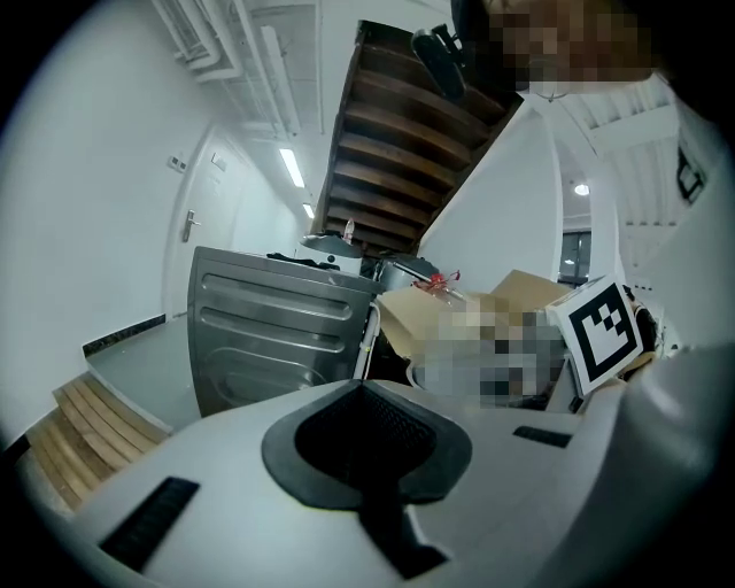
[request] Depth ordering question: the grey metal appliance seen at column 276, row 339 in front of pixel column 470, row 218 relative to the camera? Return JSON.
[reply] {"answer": true}
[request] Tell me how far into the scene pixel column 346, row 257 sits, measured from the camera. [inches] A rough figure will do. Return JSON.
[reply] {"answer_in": 50}
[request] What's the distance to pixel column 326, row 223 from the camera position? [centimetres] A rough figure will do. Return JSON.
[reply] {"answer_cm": 219}
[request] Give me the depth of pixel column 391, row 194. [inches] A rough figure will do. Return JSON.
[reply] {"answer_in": 70}
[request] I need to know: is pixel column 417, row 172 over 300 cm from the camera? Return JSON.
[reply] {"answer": false}
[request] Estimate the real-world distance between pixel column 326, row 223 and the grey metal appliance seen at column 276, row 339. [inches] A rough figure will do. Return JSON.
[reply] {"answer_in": 82}
